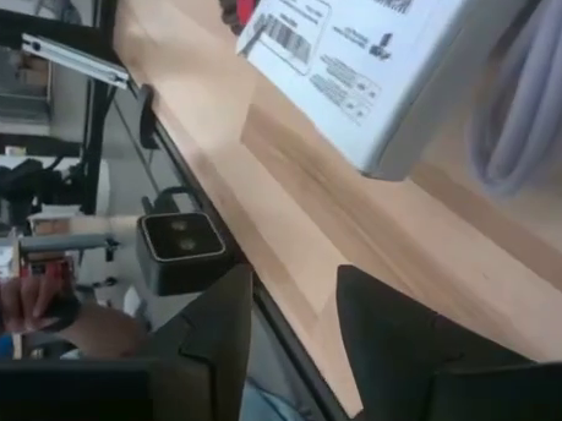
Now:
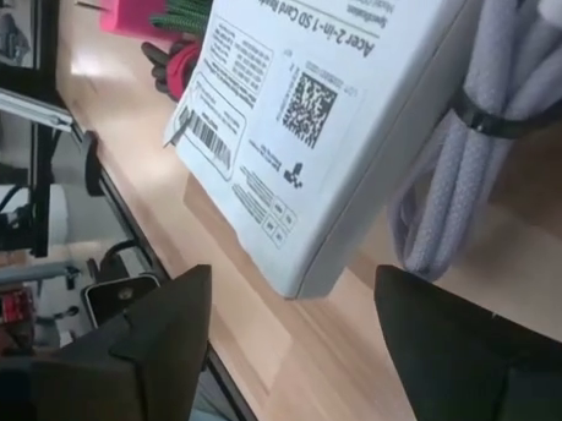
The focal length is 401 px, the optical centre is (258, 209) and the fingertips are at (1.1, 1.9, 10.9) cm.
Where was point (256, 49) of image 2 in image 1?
out of view
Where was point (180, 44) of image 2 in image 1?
out of view
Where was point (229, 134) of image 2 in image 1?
[310, 27]
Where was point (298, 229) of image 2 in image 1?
[383, 101]
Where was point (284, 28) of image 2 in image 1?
out of view
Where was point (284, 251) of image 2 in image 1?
[365, 126]
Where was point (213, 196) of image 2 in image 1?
[288, 92]
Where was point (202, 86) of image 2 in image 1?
out of view
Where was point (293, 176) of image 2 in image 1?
[380, 49]
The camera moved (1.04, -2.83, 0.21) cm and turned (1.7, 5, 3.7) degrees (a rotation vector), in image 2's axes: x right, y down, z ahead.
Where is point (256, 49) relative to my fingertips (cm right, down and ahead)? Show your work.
Match in image 1: out of view, so can't triangulate
Depth ≈ 10.4 cm
Right of the camera = (x − centre x) × depth ÷ focal length = (256 − 258) × 10.4 ÷ 401 = -0.1 cm
Down from the camera = (y − centre y) × depth ÷ focal length = (49 − 209) × 10.4 ÷ 401 = -4.1 cm
Offset = (right, down, depth) − fingertips = (-0.1, -4.1, 10.4) − (1.1, 1.9, 10.9) = (-1.2, -6.0, -0.5) cm
Between the fingers? no
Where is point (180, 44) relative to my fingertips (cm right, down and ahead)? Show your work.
Match in image 1: out of view, so can't triangulate
Depth ≈ 17.9 cm
Right of the camera = (x − centre x) × depth ÷ focal length = (180 − 258) × 17.9 ÷ 401 = -3.5 cm
Down from the camera = (y − centre y) × depth ÷ focal length = (44 − 209) × 17.9 ÷ 401 = -7.4 cm
Offset = (right, down, depth) − fingertips = (-3.5, -7.4, 17.9) − (1.1, 1.9, 10.9) = (-4.6, -9.3, 7.0) cm
Between the fingers? no
